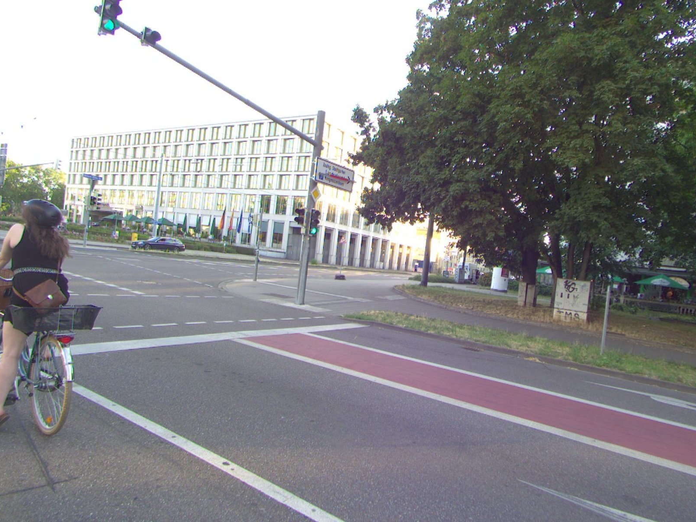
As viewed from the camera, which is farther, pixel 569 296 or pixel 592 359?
pixel 569 296

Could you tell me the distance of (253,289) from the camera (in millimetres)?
18329

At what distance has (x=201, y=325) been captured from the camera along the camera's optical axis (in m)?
8.82

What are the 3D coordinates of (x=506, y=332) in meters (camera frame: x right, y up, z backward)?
(4.84, -2.08, -12.72)

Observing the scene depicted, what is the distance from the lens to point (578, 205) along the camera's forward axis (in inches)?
481

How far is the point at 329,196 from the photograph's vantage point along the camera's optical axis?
73092mm

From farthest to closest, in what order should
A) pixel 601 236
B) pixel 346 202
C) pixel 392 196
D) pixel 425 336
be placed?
pixel 346 202, pixel 392 196, pixel 601 236, pixel 425 336

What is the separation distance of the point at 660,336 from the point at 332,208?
63299 mm

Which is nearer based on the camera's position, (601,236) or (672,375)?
(672,375)

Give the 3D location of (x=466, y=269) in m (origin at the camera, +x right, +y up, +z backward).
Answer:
(14.86, -1.03, -52.78)

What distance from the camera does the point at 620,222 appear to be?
12.2 meters

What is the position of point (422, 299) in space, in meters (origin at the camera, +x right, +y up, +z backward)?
(3.39, -1.65, -19.28)

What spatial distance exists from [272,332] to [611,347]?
961 cm

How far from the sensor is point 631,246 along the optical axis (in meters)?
11.9

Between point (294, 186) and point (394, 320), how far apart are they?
60.8m

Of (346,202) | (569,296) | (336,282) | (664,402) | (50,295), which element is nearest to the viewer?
(50,295)

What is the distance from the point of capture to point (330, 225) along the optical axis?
2919 inches

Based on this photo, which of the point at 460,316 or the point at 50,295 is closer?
the point at 50,295

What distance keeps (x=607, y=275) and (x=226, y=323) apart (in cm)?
3399

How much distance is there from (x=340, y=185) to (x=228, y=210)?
68.8 metres

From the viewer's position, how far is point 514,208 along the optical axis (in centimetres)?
1843

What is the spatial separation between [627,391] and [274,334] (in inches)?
262

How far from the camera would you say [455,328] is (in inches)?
481
